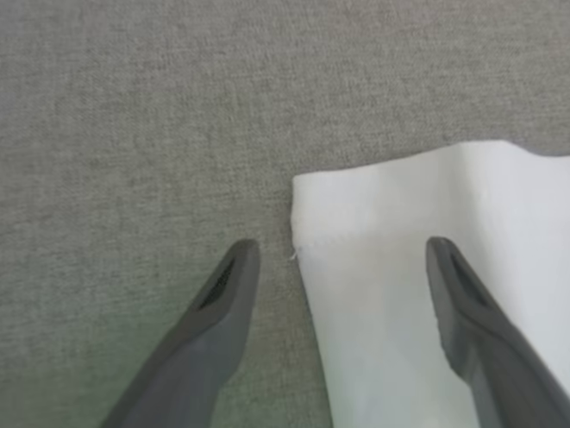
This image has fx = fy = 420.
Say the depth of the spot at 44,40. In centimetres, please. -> Roughly 12.0 cm.
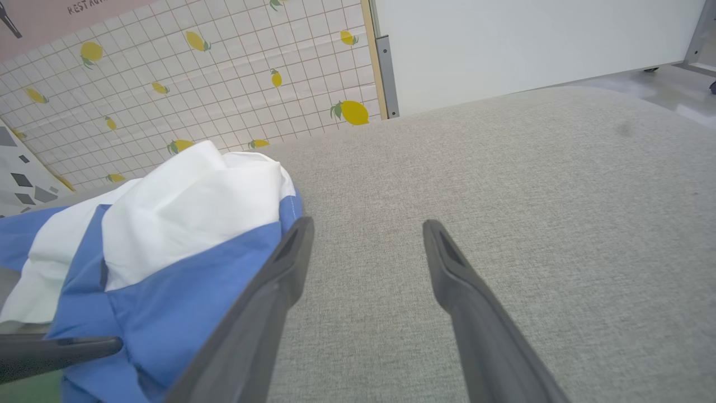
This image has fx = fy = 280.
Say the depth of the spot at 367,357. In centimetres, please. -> Roughly 14.3 cm.
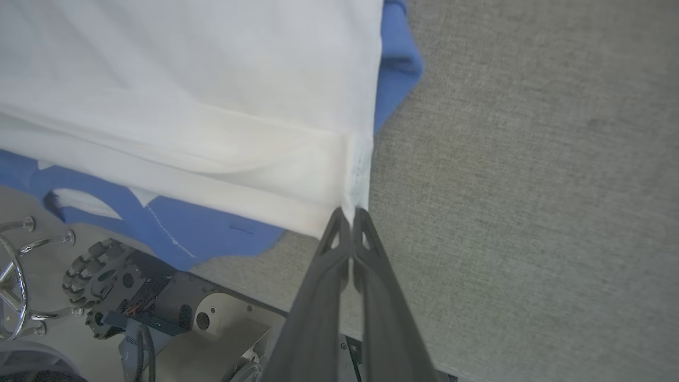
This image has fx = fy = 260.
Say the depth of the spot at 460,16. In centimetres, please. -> Roughly 9.8 cm.
